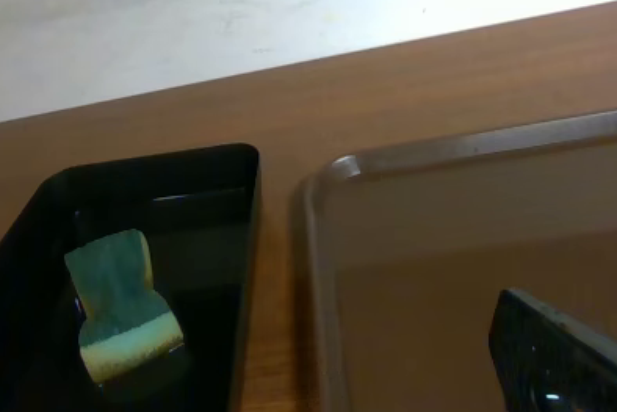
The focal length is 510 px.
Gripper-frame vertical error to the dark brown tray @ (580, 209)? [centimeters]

down by 10.8 centimeters

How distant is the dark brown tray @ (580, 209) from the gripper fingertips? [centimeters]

31.1 centimeters

